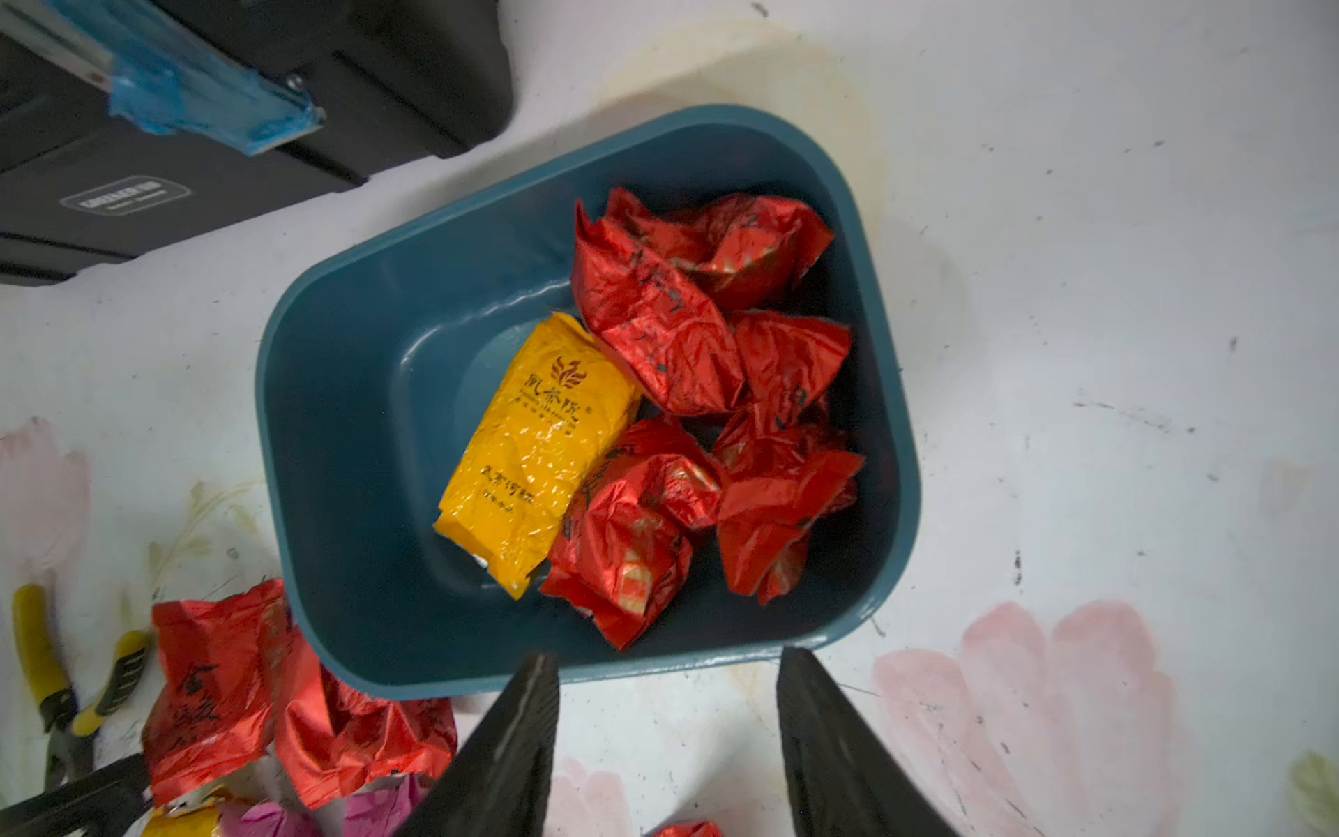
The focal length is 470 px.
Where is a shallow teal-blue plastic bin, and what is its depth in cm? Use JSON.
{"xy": [397, 329], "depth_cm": 23.9}
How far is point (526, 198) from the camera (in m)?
0.171
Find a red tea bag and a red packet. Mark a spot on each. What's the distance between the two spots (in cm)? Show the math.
Red tea bag: pixel (621, 553), depth ~ 17.4 cm
Red packet: pixel (220, 640), depth ~ 24.8 cm
Difference in the image plane ~ 22.8 cm
Depth difference = 24.8 - 17.4 = 7.4 cm
Straight-line distance = sqrt(difference in the image plane**2 + depth difference**2) = sqrt(22.8**2 + 7.4**2) = 24.0 cm
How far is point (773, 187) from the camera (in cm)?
16.8
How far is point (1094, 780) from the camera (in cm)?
18.0
